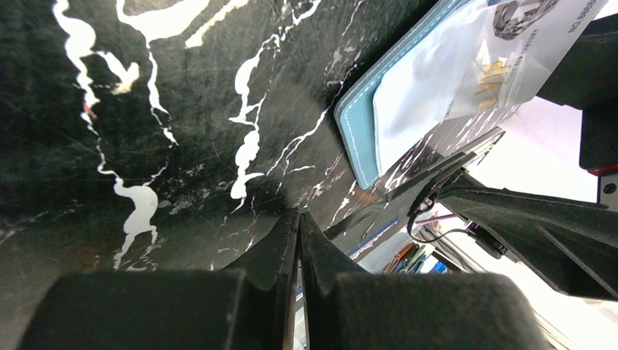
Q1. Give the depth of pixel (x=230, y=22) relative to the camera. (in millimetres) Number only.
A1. 64

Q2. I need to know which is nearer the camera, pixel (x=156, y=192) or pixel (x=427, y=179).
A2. pixel (x=156, y=192)

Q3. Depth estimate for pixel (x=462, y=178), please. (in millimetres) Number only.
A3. 485

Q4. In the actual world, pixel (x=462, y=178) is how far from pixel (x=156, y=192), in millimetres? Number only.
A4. 488

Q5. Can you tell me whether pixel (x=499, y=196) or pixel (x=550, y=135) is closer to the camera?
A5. pixel (x=499, y=196)

